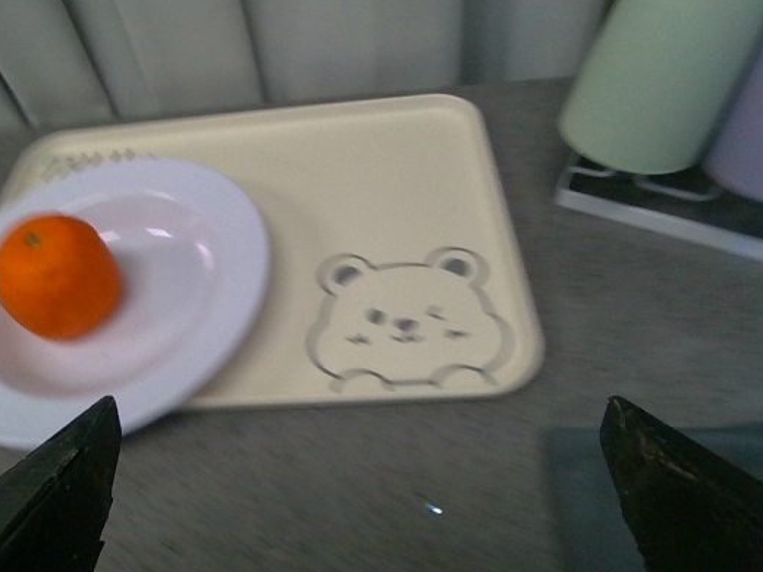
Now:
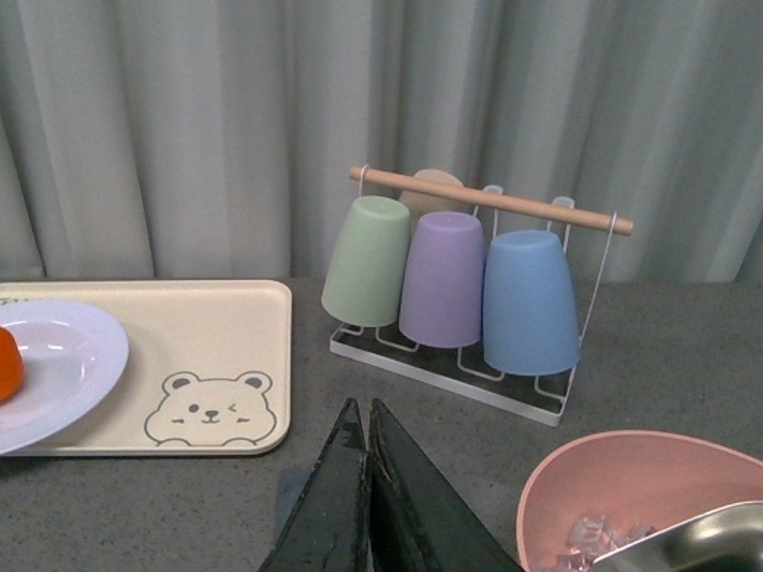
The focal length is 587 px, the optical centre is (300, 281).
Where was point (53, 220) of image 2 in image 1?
[113, 34]
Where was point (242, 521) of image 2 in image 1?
[501, 515]
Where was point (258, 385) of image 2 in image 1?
[466, 271]
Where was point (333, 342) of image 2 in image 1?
[564, 190]
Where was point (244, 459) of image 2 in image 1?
[476, 404]
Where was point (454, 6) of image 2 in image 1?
out of view
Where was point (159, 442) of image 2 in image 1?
[338, 378]
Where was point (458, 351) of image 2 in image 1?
out of view
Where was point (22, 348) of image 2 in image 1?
[111, 239]
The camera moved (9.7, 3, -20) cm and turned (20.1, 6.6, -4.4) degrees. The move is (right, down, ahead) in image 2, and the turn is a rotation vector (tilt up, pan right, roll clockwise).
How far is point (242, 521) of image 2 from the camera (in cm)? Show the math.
In image 1: (501, 515)
Lens distortion: small
With the camera's turn undone = (501, 515) rotated by (-20.1, -6.6, 4.4) degrees = (436, 808)
Disparity in y = 808 − 521 = 287 px
Pixels from centre = 808 − 281 = 527 px
Depth = (focal length × move down − pixels from centre × move ahead) ÷ disparity = (587 × 3 − 527 × (-20)) ÷ 287 = (1761 − (-10540)) ÷ 287 = 12301 ÷ 287 = 42.9 cm
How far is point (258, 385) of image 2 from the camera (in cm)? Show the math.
In image 1: (466, 271)
Lens distortion: small
With the camera's turn undone = (466, 271) rotated by (-20.1, -6.6, 4.4) degrees = (394, 493)
Disparity in x = 394 − 258 = 136 px
Pixels from centre = 394 − 300 = 94 px
Depth = (focal length × move right − pixels from centre × move ahead) ÷ disparity = (587 × 9.7 − 94 × (-20)) ÷ 136 = (5693.9 − (-1880)) ÷ 136 = 7573.9 ÷ 136 = 55.7 cm
